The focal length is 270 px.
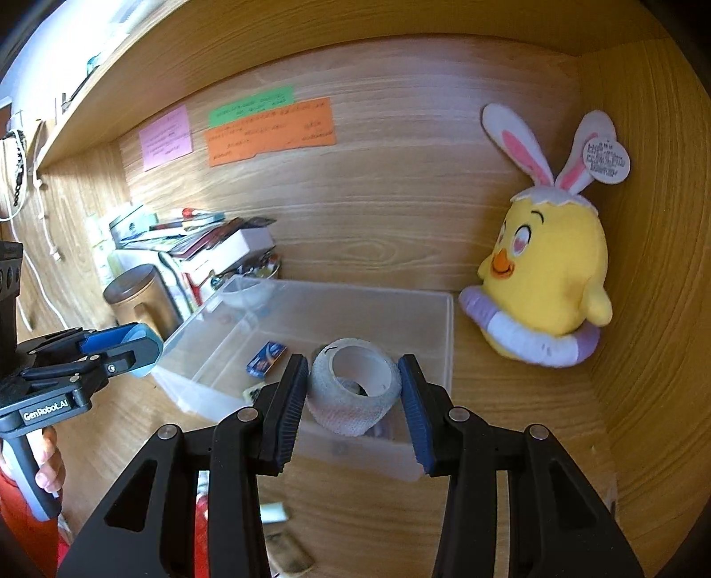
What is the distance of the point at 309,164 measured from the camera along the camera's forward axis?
1.082 ft

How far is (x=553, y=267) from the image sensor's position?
180mm

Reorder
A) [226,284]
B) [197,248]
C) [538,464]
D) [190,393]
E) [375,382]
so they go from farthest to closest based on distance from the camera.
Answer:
[197,248], [226,284], [190,393], [375,382], [538,464]

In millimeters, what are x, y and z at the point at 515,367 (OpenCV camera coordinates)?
(178, 78, 253)

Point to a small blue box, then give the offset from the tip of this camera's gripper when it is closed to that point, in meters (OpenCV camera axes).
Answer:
[265, 359], offset (-0.096, 0.035, 0.162)

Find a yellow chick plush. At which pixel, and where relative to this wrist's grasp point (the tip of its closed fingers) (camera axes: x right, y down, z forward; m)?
(547, 276), offset (0.161, -0.052, 0.055)

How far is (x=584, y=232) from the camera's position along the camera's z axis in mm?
162

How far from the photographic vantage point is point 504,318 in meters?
0.207

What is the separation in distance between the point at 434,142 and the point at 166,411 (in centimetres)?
44.1

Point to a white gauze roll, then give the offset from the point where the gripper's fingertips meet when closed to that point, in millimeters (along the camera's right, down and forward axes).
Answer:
(351,409), offset (-1, 7, -32)

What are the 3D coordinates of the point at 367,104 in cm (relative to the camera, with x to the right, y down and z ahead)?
(1.9, -22.6, 26.9)

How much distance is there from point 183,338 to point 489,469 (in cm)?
28.3

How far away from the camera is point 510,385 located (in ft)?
0.773

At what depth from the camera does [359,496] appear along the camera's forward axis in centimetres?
17.0

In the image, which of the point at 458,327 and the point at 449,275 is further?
the point at 449,275

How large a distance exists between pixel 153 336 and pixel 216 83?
0.358 metres

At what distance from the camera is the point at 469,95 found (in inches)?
9.08

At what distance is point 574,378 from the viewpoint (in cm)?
21.9

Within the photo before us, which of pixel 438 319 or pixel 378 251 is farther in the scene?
pixel 378 251

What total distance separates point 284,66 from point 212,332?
34.4cm
